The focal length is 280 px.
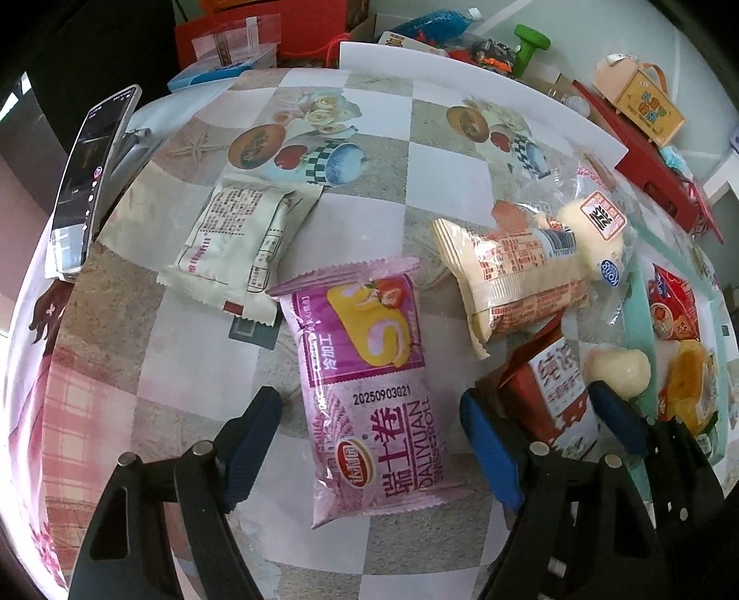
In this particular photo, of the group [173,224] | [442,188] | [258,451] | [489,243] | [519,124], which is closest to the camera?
[258,451]

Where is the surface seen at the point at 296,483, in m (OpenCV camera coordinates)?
(-0.031, 0.073, 0.106)

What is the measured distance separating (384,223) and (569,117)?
31.8cm

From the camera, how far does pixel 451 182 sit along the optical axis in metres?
0.170

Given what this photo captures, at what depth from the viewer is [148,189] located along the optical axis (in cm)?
12.1

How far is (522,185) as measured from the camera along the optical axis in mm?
180

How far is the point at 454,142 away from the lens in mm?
183

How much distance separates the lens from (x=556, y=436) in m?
0.102

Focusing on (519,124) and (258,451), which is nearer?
(258,451)

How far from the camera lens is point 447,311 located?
139mm

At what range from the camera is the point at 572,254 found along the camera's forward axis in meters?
0.118

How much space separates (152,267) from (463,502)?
0.201 metres

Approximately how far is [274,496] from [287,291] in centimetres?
9.0

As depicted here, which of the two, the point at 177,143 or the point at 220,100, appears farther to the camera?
the point at 220,100

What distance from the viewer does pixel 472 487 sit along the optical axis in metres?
0.112

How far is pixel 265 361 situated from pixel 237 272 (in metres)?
0.042

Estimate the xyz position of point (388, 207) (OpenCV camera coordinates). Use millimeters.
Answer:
(12, -64, 156)

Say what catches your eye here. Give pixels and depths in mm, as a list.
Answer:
- checked tablecloth (185, 369): 115 mm
- pink Swiss roll packet (365, 393): 91 mm
